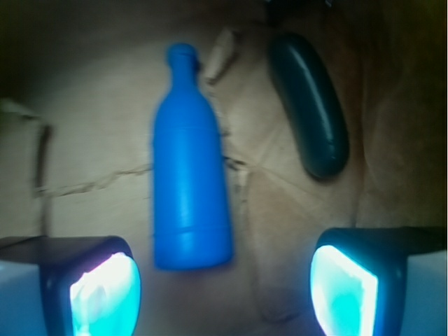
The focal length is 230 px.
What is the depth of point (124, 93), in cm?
12.8
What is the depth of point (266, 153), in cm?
11.9
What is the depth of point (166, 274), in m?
0.11
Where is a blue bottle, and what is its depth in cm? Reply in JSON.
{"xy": [192, 215], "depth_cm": 8.7}
